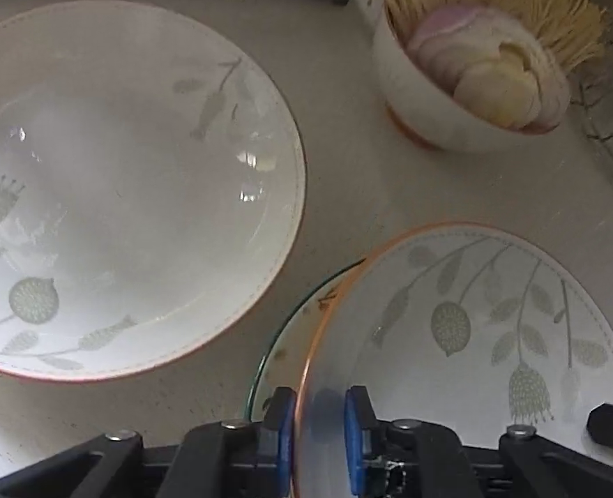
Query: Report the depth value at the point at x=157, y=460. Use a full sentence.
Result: Measured from the camera, the point at x=157, y=460 is 9 cm away.
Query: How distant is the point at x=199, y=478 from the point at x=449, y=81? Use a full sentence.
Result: The vector from the point at x=449, y=81 to the point at x=199, y=478 has a length of 21 cm.
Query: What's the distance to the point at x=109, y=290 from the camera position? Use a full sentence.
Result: The range from the camera to the point at x=109, y=290 is 21 cm.
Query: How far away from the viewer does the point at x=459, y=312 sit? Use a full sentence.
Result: Seen from the camera, the point at x=459, y=312 lies at a depth of 20 cm.
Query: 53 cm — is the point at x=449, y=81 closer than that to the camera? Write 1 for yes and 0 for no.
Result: 1
